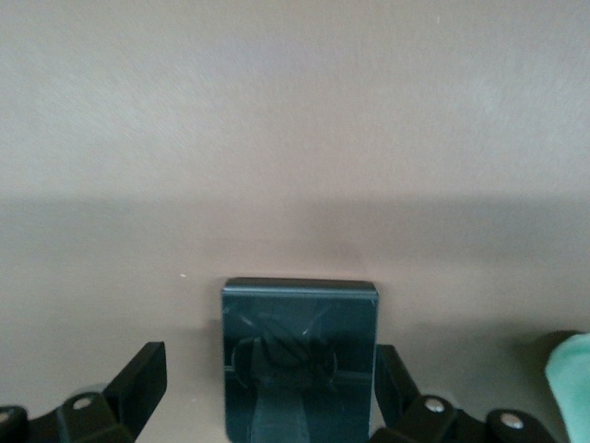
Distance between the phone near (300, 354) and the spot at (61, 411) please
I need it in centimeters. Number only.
9.3

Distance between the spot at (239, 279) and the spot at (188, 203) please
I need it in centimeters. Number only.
4.4

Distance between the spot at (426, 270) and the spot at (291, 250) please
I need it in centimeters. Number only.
6.5

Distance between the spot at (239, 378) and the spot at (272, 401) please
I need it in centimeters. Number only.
1.9

